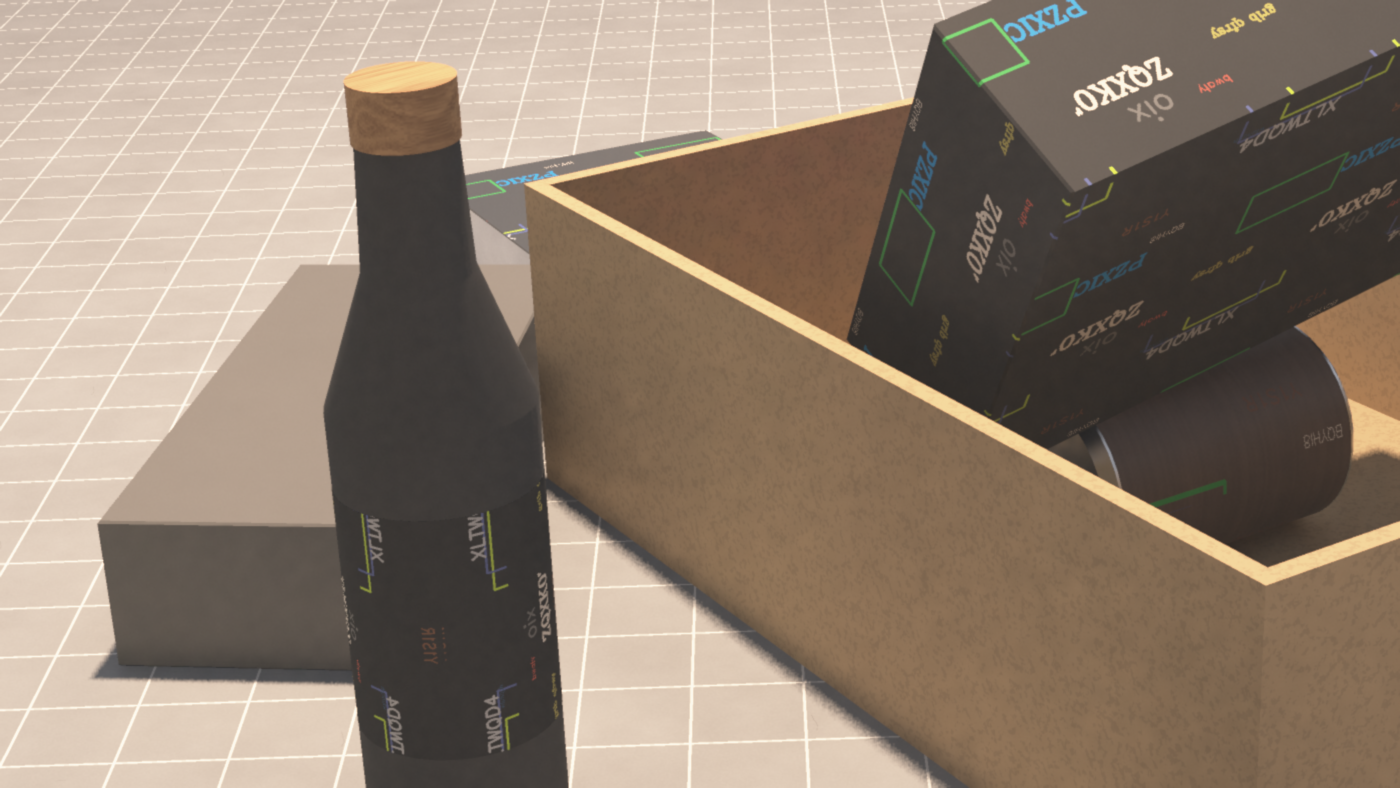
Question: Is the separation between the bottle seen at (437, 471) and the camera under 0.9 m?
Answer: Yes

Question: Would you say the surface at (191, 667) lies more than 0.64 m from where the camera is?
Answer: Yes

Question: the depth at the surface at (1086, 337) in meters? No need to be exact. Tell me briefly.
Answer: The surface at (1086, 337) sits about 0.78 m away.

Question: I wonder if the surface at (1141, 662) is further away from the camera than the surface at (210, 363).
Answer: No

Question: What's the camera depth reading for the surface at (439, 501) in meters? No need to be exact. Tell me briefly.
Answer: It's about 0.69 m away.

